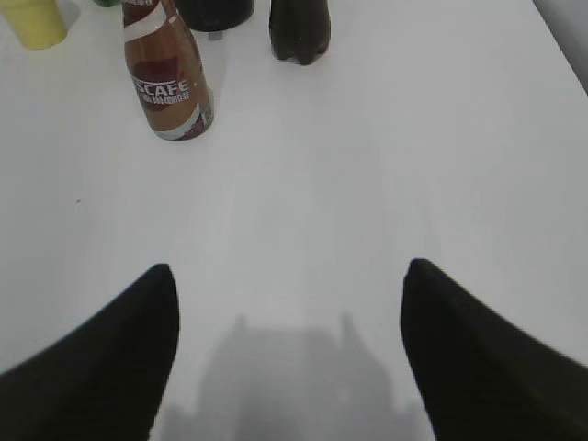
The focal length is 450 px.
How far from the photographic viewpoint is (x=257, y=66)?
0.419 meters

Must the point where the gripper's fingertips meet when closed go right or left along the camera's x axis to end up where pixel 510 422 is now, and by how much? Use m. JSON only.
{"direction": "right", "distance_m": 0.033}

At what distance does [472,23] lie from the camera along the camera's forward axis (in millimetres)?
443

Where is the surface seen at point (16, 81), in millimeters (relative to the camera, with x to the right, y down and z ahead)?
(-261, -114, 424)

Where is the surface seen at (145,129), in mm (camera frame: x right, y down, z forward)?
(-125, -62, 376)

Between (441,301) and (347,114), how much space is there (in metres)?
0.296

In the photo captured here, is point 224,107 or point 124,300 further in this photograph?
point 224,107

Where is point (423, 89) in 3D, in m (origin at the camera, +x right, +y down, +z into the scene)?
(0.109, -0.098, 0.389)

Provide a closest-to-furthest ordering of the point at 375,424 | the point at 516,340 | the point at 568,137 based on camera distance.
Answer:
the point at 516,340 < the point at 375,424 < the point at 568,137

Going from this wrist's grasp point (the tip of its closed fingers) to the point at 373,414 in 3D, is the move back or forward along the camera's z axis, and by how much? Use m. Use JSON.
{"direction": "forward", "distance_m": 0.116}

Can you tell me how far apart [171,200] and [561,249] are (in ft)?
0.871

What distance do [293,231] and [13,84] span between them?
1.024 feet

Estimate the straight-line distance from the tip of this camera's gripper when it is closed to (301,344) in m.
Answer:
0.150

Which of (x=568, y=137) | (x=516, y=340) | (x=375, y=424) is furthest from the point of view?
(x=568, y=137)

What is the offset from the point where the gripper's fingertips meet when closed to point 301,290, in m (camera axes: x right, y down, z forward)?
(0.005, 0.029, 0.160)

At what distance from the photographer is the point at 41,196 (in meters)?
0.338

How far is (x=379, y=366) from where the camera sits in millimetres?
251

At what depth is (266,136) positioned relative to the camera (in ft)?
1.194

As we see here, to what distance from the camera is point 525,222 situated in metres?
0.304

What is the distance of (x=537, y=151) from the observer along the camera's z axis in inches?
13.41

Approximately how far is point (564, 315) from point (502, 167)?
0.114m

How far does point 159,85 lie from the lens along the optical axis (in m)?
0.316

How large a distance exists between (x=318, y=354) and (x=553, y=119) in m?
0.265

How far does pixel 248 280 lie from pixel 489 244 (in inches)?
6.21

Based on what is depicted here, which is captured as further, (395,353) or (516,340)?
(395,353)

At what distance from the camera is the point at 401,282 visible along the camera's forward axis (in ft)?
0.922
